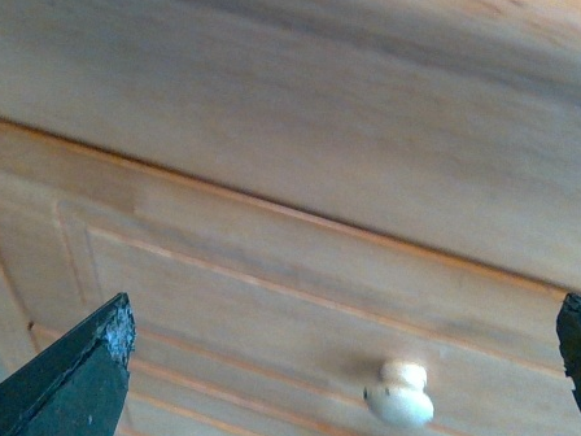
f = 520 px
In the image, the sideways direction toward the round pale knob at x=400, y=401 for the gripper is right.
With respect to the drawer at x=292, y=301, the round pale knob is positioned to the right in the frame.
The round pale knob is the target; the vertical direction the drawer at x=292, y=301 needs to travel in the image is down.
